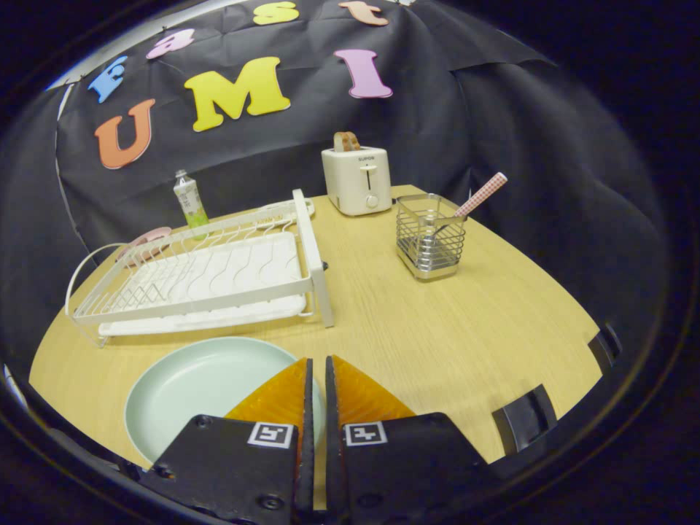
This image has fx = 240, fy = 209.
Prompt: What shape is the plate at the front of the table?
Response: The plate is round.

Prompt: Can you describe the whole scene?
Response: A wooden-topped table holds a white dish rack, a plate, a toaster with bread in it, a bottle and a wire basket with a utensil. Behind it hangs a black cloth decorated with colourful letters. A gripper with two orange fingers reaches in from the bottom of the view.

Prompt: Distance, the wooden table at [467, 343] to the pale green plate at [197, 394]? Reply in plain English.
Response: It comes to 0.273 m.

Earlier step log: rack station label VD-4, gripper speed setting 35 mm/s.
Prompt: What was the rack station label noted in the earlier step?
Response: Station label VD-4

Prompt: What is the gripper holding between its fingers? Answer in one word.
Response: Nothing

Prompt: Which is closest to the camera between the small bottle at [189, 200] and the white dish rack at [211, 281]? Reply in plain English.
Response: The white dish rack, it seems.

